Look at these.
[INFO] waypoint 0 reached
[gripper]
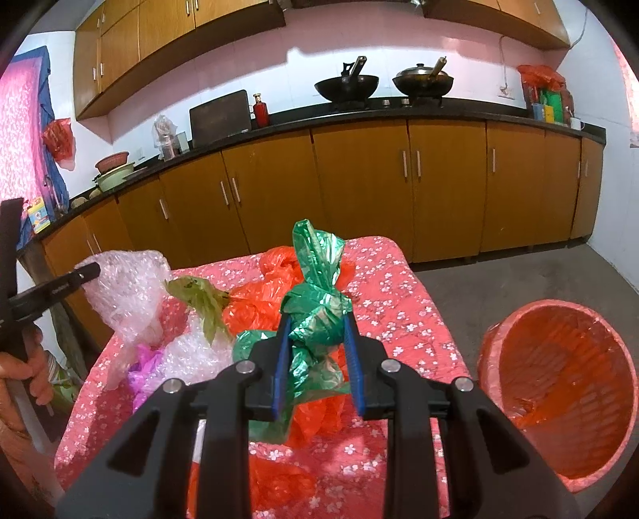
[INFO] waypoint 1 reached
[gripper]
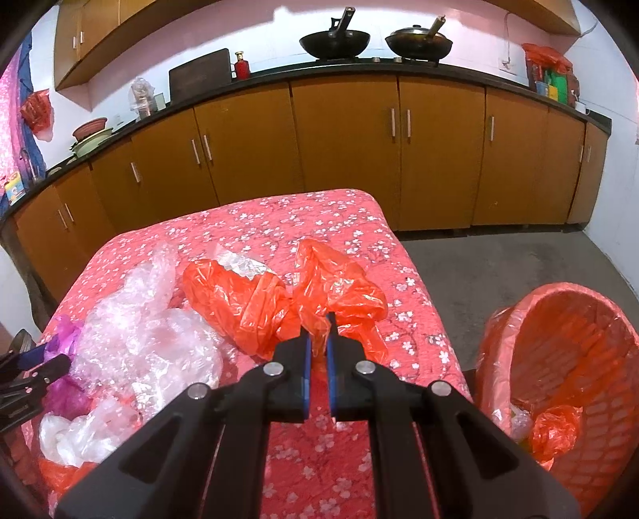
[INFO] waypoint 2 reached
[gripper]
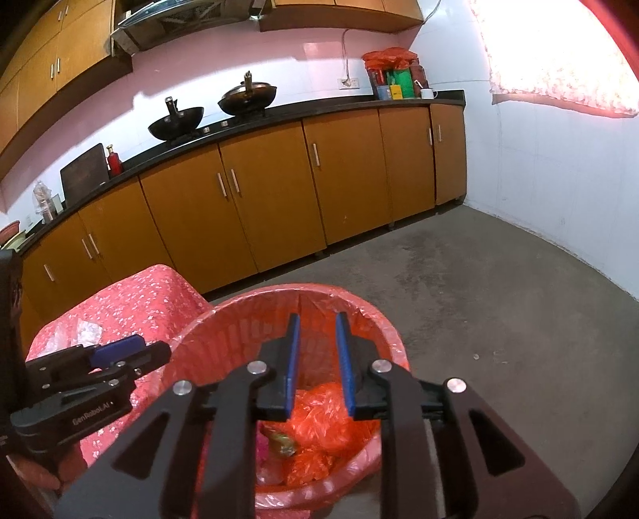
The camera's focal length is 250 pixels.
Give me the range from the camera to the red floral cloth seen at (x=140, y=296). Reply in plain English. It's about 38.2 centimeters away.
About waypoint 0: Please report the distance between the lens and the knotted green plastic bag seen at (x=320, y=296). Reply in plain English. About 12.3 centimeters.
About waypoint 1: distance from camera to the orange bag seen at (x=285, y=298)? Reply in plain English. That's 13.5 centimeters.
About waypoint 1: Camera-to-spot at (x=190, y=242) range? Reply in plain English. 31.8 centimeters, roughly.
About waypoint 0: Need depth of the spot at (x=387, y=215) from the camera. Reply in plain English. Somewhere near 100.6 centimeters.
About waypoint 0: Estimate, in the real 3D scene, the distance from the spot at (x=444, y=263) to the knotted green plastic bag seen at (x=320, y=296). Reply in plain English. They're about 123.7 centimeters apart.
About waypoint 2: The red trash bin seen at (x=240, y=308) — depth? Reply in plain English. Depth: 32.8 centimeters.
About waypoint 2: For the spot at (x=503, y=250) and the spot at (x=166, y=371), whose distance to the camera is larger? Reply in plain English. Farther: the spot at (x=503, y=250)
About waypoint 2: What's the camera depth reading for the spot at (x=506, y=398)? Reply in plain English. Approximately 48.0 centimeters.
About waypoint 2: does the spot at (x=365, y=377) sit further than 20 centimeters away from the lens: no
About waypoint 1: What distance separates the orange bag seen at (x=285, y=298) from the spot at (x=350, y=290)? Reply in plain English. ~3.6 centimeters
